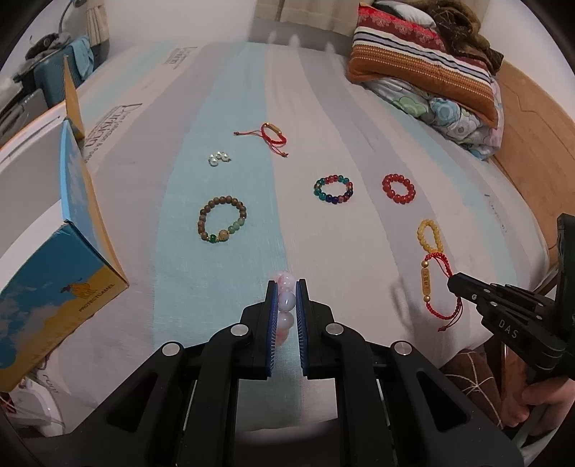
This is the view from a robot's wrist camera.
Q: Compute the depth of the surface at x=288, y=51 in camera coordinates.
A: 768 mm.
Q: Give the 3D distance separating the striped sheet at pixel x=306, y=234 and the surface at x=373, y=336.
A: 146 mm.
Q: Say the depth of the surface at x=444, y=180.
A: 435 mm.
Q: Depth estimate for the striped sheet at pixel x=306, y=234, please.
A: 267 mm.
